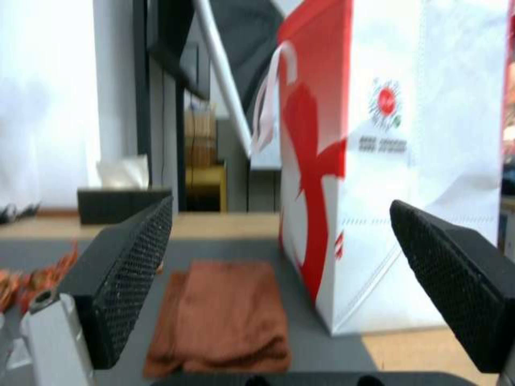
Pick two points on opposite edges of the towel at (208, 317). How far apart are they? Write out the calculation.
Real span ≈ 15.8 cm
Edge pixels: (156, 321), (285, 313)
Span in the image = √((285 − 156)² + (321 − 313)²) = 129 px
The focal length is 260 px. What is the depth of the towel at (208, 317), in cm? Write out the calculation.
Distance = focal length × real span / span in the image = 260 × 15.8 / 129 = 31.8 cm
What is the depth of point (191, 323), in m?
0.294
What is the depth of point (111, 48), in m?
0.934
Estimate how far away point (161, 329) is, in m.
0.306
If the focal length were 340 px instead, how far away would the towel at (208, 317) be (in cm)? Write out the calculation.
Distance = focal length × real span / span in the image = 340 × 15.8 / 129 = 41.6 cm
